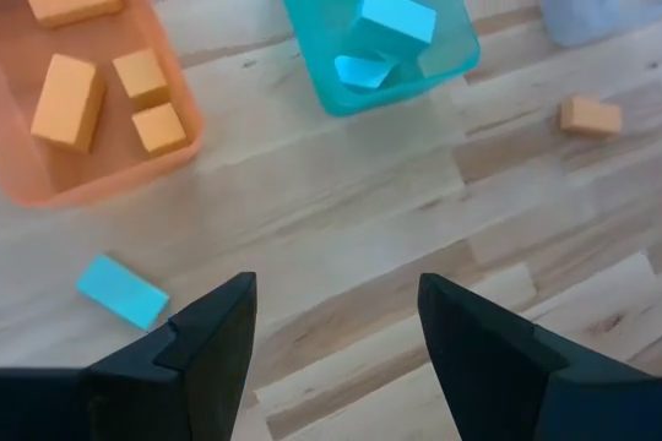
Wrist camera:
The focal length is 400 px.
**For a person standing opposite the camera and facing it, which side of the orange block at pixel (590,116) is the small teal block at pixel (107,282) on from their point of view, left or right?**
right

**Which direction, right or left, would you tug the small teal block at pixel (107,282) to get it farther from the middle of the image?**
left

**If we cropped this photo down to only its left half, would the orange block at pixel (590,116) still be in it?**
no

